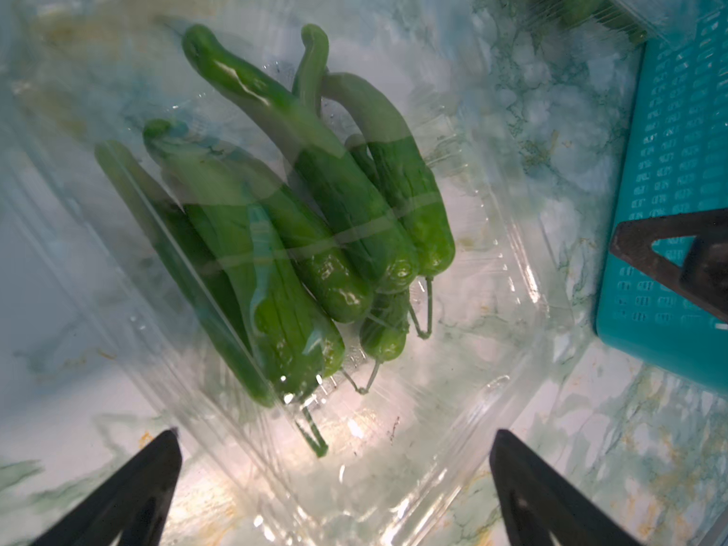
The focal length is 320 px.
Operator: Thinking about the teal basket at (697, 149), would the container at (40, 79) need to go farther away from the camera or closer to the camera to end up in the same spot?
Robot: farther
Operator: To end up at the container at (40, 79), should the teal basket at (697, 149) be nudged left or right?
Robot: left
